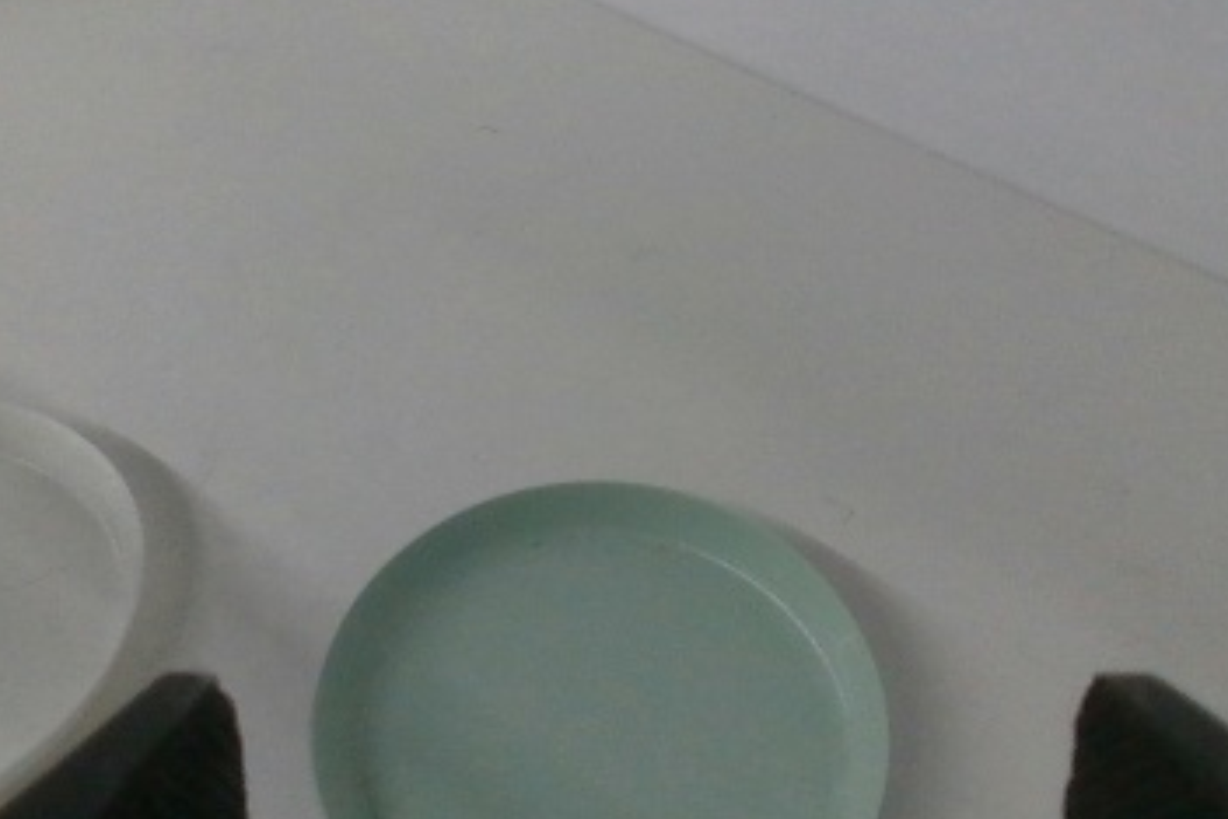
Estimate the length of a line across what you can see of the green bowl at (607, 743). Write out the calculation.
True size ≈ 17.9 cm
Opposite edges: (316, 735), (886, 735)
Size in the image = 886 - 316 = 570 px
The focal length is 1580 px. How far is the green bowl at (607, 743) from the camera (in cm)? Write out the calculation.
Distance from the camera = focal length · true size / size in the image = 1580 · 17.9 / 570 = 49.6 cm
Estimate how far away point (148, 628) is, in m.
0.540
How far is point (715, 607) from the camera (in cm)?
54.2
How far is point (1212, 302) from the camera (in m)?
0.645
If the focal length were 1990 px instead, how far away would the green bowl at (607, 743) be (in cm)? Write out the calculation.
Distance from the camera = focal length · true size / size in the image = 1990 · 17.9 / 570 = 62.5 cm
